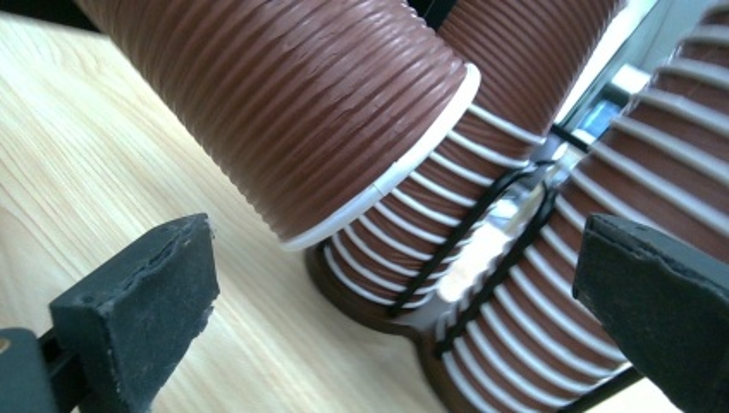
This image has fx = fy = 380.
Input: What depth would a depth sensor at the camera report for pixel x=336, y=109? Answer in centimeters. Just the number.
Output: 9.1
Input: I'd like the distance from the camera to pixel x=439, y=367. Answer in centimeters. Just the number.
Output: 22.0
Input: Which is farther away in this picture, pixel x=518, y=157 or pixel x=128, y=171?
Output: pixel x=128, y=171
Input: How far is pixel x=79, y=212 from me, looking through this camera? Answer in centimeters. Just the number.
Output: 19.9
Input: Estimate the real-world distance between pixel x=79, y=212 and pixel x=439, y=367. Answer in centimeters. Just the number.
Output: 21.8
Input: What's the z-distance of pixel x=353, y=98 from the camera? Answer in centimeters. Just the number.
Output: 9.0
